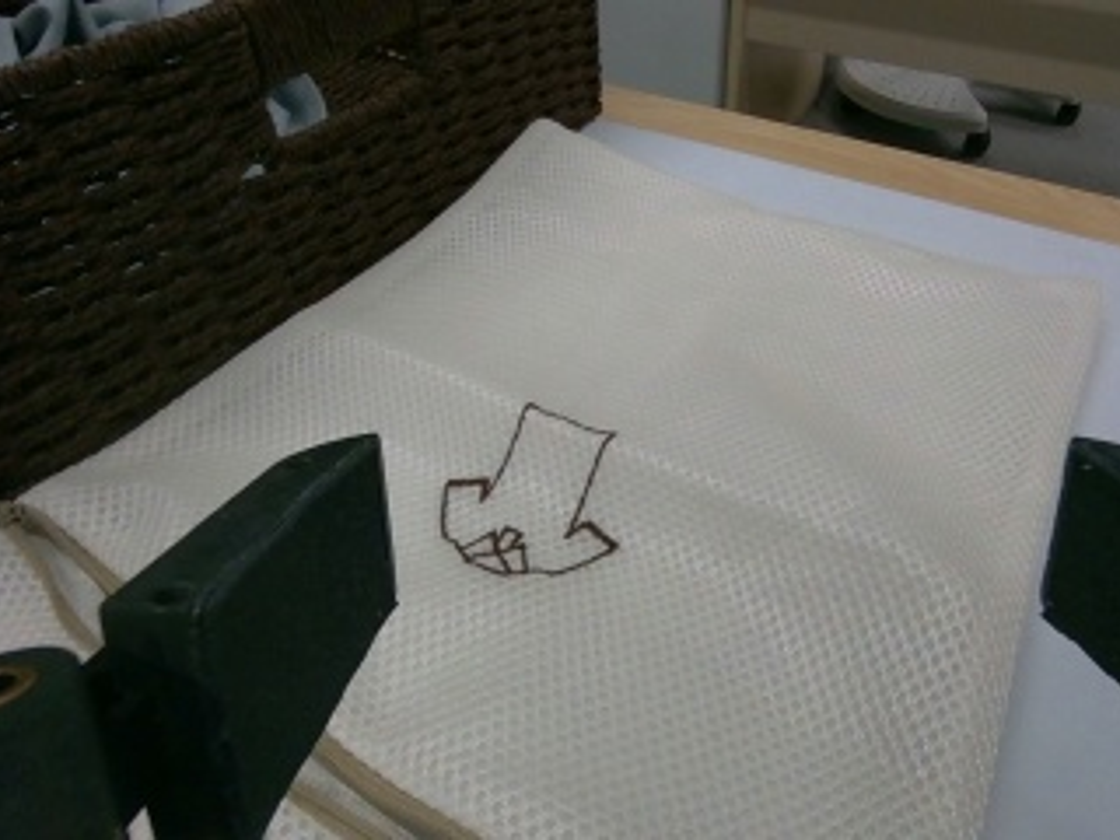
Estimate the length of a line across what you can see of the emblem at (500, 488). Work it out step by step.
True span ≈ 4.7 cm
Edges: (446, 488), (589, 488)
Span in pixels = 589 − 446 = 143 px
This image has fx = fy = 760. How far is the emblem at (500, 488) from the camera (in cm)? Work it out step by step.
Distance from the camera = focal length × true span ÷ span in pixels = 760 × 4.7 ÷ 143 = 25.0 cm
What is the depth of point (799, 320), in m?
0.313
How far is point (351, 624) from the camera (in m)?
0.085
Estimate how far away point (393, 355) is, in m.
0.294
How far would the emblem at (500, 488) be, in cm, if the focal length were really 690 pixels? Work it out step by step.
Distance from the camera = focal length × true span ÷ span in pixels = 690 × 4.7 ÷ 143 = 22.7 cm
